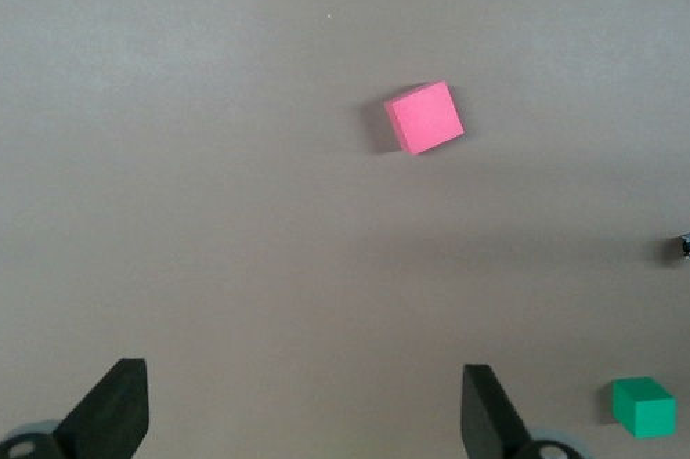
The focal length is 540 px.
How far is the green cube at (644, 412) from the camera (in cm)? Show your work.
Actual span ≈ 7.1 cm
Opposite edges: (644, 378), (644, 437)
Apparent span = 437 − 378 = 59 px
Distance from the camera = focal length × actual span ÷ apparent span = 540 × 7.1 ÷ 59 = 65.0 cm
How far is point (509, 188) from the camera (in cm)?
63.3
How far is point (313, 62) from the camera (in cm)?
59.7
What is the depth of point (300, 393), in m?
0.664
